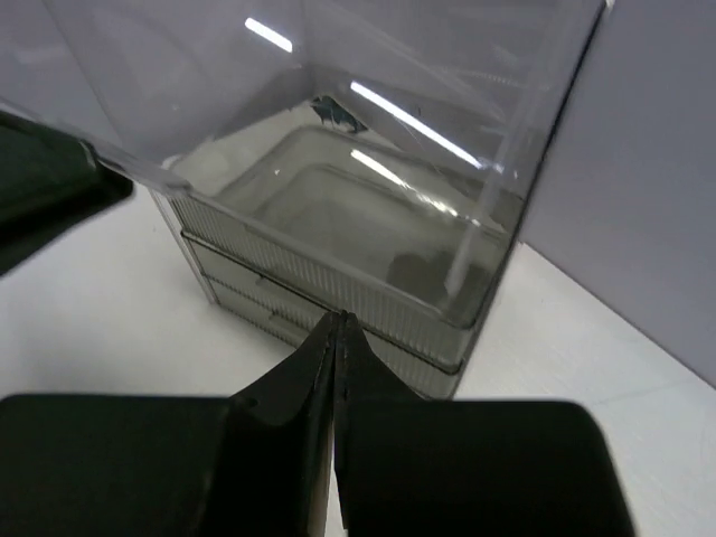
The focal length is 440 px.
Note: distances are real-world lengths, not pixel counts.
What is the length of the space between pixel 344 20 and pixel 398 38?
0.173 feet

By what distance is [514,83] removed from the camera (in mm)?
319

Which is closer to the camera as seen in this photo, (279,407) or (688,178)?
(279,407)

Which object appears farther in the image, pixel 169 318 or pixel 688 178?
pixel 169 318

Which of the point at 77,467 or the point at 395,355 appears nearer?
the point at 77,467

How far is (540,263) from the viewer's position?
46.1 centimetres

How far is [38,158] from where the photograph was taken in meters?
0.133

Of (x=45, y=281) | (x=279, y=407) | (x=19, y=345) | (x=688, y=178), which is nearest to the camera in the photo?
(x=279, y=407)

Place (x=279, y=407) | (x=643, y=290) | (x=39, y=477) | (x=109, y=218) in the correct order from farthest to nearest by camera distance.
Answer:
(x=109, y=218)
(x=643, y=290)
(x=279, y=407)
(x=39, y=477)

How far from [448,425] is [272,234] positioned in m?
0.268

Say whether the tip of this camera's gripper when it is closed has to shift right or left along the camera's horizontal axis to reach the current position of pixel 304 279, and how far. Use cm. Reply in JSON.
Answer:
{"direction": "left", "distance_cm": 3.1}

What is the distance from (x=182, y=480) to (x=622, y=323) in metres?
0.466

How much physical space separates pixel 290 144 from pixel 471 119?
175 millimetres

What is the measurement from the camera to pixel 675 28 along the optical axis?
0.872 feet

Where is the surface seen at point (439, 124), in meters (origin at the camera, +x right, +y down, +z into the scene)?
(0.070, -0.131, 0.381)

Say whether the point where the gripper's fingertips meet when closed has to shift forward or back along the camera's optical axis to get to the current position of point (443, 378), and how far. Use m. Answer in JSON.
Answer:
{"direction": "forward", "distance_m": 0.152}

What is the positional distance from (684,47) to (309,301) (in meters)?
0.293

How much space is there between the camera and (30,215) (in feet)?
0.468

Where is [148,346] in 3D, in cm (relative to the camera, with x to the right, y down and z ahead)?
(-19.9, 6.7, 41.2)

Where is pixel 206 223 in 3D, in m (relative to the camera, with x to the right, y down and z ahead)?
(-0.114, -0.039, 0.329)

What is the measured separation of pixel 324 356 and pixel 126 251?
0.458 meters

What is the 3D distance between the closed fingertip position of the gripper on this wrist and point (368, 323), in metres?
0.161

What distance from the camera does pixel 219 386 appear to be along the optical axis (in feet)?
1.267

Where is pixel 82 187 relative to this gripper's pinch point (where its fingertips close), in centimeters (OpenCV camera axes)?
(-8.3, -4.5, -0.9)

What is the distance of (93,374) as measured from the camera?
39.6 centimetres

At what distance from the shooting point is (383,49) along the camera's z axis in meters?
0.360

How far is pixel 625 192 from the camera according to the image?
34.8 centimetres
